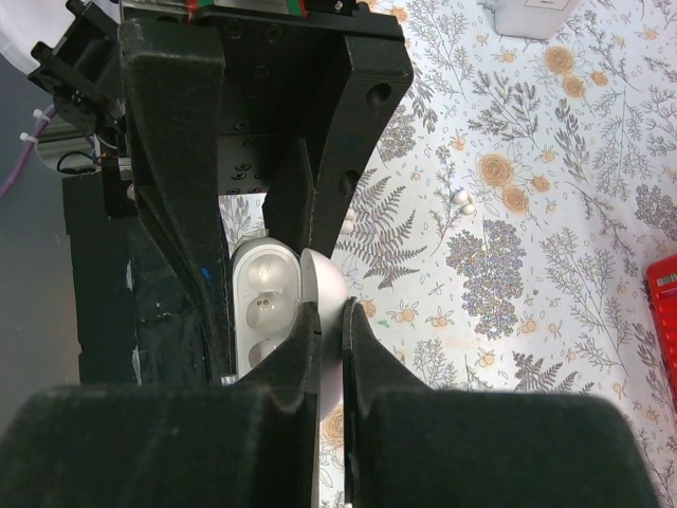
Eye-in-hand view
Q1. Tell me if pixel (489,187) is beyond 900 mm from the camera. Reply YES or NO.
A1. NO.

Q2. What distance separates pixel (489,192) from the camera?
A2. 47.1 cm.

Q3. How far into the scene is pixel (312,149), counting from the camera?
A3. 13.6 cm.

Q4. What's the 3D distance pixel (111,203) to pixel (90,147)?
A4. 7.7 cm.

